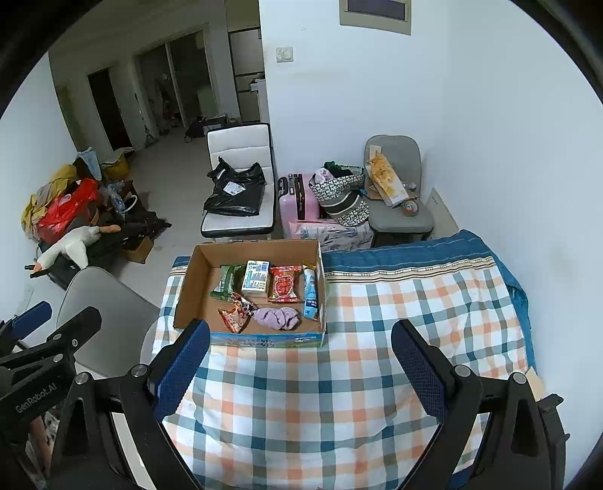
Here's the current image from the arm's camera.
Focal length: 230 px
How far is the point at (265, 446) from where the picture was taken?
35.6 centimetres

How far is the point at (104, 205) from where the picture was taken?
150.4 centimetres

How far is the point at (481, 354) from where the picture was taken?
45.1 centimetres

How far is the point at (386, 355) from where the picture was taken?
48.5 centimetres

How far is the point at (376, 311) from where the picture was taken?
56.3 centimetres

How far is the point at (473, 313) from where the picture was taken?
50.8 centimetres

